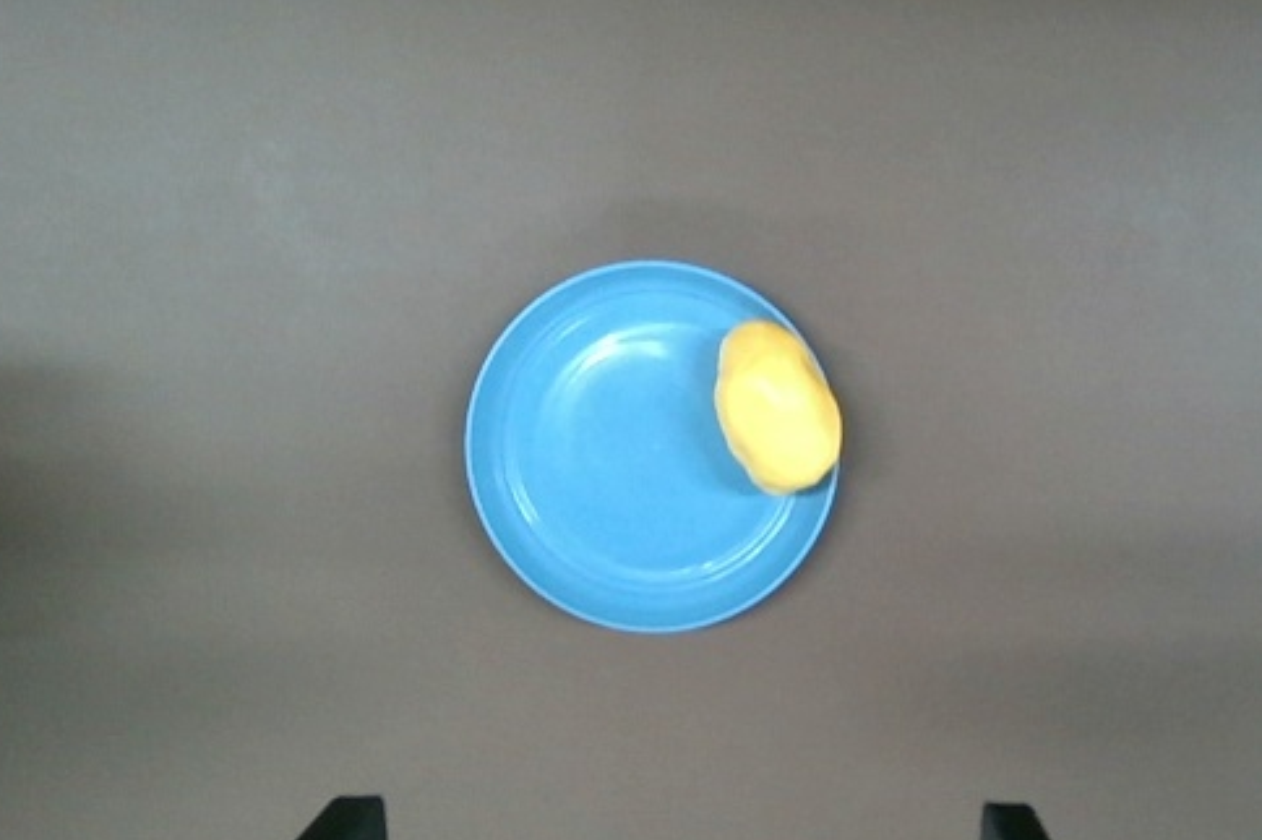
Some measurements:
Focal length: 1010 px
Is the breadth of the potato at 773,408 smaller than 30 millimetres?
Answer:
Nope
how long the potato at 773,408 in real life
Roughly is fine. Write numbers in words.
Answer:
Eighty-nine millimetres
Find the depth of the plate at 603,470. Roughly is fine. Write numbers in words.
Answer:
Five hundred fifty-eight millimetres
